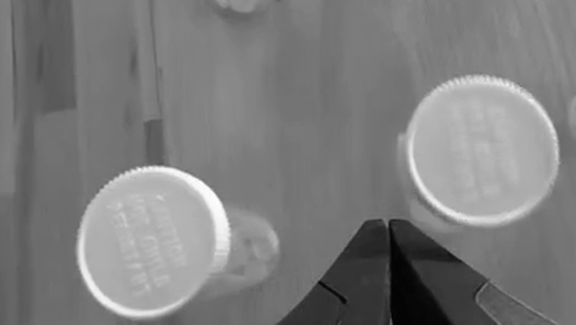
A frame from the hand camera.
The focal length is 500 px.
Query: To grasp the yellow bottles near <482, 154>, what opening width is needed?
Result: roughly 27 mm
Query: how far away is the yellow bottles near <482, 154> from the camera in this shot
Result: roughly 85 mm
